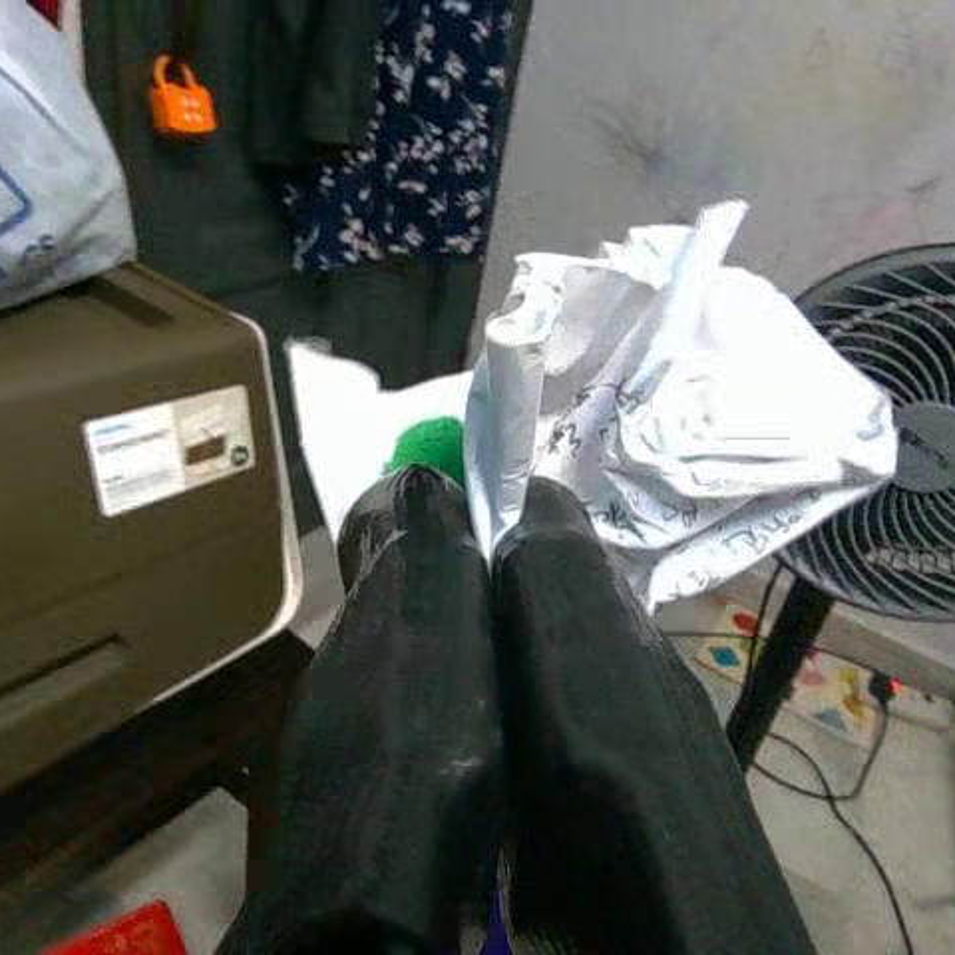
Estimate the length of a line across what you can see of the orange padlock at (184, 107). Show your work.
Actual size ≈ 8.0 cm
Edge pixels: (184, 64), (184, 136)
Apparent size = 136 - 64 = 72 px
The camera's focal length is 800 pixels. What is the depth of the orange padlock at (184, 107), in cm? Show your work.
Distance = focal length * actual size / apparent size = 800 * 8.0 / 72 = 88.9 cm
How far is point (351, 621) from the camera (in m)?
0.067
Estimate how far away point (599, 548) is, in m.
0.078
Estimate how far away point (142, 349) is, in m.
0.429
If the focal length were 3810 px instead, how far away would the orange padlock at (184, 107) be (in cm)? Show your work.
Distance = focal length * actual size / apparent size = 3810 * 8.0 / 72 = 423.3 cm
